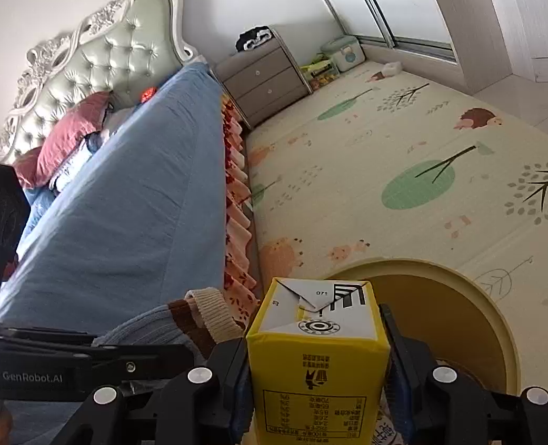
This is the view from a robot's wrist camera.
### Let me know the depth of the surface at (150, 283). Give it in centimeters.
~41.5 cm

### Calculate the distance from the surface at (321, 326) to the surface at (427, 86). Give it in centimeters.
~132.3 cm

### Measure the surface at (427, 238) to the surface at (423, 155), straight line. Give it in centimeters.
~31.5 cm

### the camera and the surface at (423, 155) more than 200 cm apart?
no

### How far is the surface at (150, 283) away from the surface at (148, 290), in centimeters?
~1.5 cm

### Distance from camera: which is greater, the surface at (427, 86) or the surface at (321, 326)?
the surface at (427, 86)

### For the surface at (148, 290) and the surface at (126, 341), how much farther from the camera is the first, in centimeters?
~23.9 cm

### Where along the depth axis is the surface at (427, 238), counting from the camera, in centimeters?
~64.1 cm

